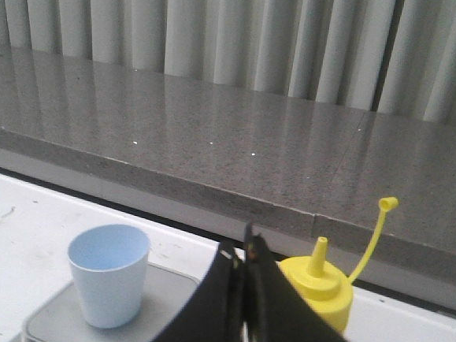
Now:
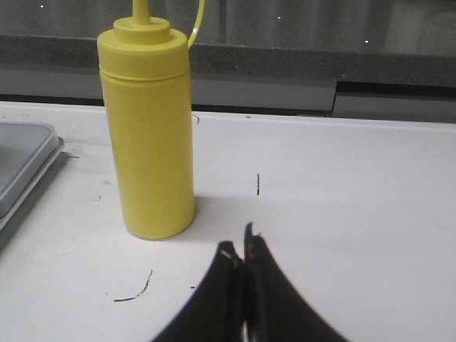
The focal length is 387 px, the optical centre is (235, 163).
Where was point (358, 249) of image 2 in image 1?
out of view
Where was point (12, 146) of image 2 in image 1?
[168, 300]
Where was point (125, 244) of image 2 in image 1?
out of view
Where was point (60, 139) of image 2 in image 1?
hidden
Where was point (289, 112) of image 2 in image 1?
[430, 303]
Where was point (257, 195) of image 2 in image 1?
out of view
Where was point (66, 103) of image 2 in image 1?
[212, 238]
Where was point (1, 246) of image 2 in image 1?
out of view
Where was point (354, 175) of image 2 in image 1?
out of view
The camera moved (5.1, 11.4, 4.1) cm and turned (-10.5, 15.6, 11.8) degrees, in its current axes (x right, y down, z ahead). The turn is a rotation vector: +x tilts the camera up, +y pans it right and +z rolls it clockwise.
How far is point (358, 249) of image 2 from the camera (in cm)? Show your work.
In image 1: out of view, so can't triangulate
Depth ≈ 32.9 cm
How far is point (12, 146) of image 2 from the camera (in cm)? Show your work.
In image 1: (168, 300)
Lens distortion: small
Corrected for the turn = (168, 300) rotated by (10.5, -15.6, -11.8) degrees = (83, 254)
Shift in y = 254 − 146 = 108 px
Pixels from centre = 254 − 163 = 91 px
Depth = (focal length × move down − pixels from centre × move ahead) / shift = (387 × 11.4 − 91 × 4.1) / 108 = (4411.8 − 373.1) / 108 = 4038.7 / 108 = 37.4 cm
